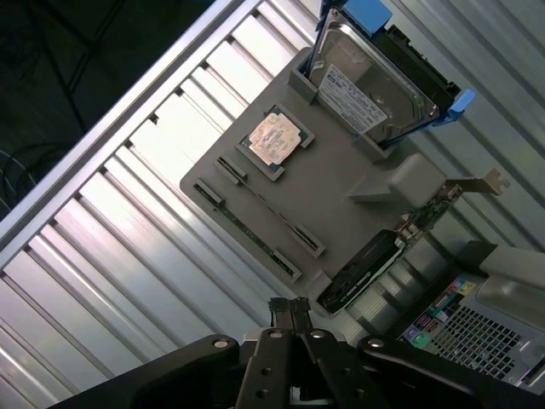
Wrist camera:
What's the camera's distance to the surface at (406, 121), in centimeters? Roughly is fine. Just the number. 25
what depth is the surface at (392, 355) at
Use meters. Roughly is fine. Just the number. 0.09
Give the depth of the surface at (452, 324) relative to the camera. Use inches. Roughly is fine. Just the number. 12
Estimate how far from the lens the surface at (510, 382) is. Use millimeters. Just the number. 226
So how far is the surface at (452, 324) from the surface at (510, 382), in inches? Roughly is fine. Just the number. 3
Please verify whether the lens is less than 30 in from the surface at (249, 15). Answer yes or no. yes
